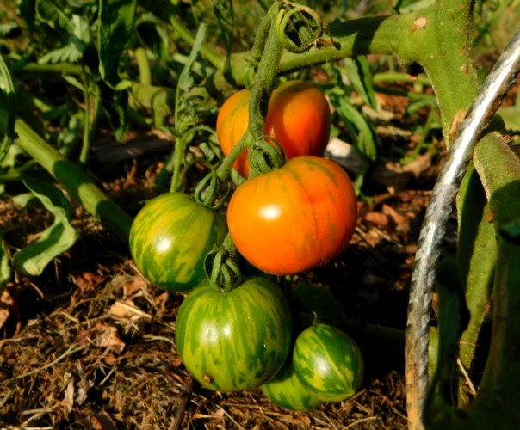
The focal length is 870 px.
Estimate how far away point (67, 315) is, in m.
0.49
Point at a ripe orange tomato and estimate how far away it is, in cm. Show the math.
Pixel: (294, 216)
Opposite edges: (234, 242), (353, 188)
Size in the image = sqrt((353 - 234)^2 + (242 - 188)^2) = 131 px
Actual size: about 5.4 cm
Distance from the camera = focal length * actual size / size in the image = 870 * 5.4 / 131 = 35.9 cm
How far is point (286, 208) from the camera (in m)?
0.35
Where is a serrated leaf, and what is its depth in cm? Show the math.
Pixel: (51, 234)
Opposite edges: (38, 274), (53, 185)
Size in the image = sqrt((53 - 38)^2 + (274 - 185)^2) = 90 px
Actual size: about 5.0 cm
Distance from the camera = focal length * actual size / size in the image = 870 * 5.0 / 90 = 48.3 cm
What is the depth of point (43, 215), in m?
0.56
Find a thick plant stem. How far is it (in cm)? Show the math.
Pixel: (75, 182)
Opposite edges: (15, 125), (129, 233)
Size in the image = sqrt((129 - 15)^2 + (233 - 125)^2) = 157 px
Actual size: about 9.2 cm
Distance from the camera = focal length * actual size / size in the image = 870 * 9.2 / 157 = 51.0 cm
